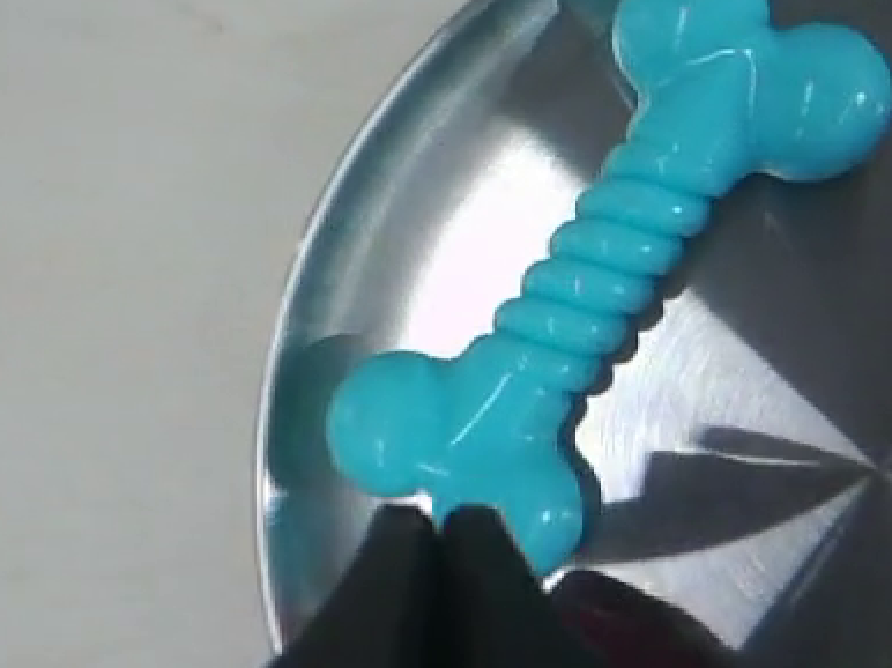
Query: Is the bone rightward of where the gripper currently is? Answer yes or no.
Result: Yes
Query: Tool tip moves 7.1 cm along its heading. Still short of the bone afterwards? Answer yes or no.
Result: Yes
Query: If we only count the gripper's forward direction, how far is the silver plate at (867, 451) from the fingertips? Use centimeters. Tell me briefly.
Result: Close to 10.2 cm.
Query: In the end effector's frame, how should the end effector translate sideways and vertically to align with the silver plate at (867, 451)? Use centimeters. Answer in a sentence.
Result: Go 9.1 cm right and 3.4 cm down.
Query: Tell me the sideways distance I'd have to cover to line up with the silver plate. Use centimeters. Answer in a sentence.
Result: I'd say 9.1 cm right.
